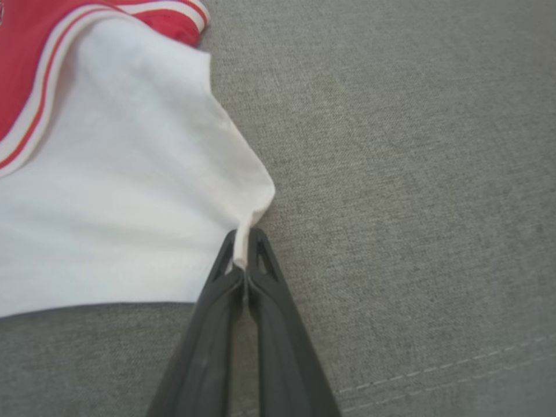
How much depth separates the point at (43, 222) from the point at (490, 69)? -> 4.7 cm
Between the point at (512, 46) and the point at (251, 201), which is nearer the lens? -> the point at (251, 201)
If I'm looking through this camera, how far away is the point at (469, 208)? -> 11.3 cm
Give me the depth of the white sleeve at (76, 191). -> 10.4 cm
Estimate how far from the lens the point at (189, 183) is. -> 10.8 cm
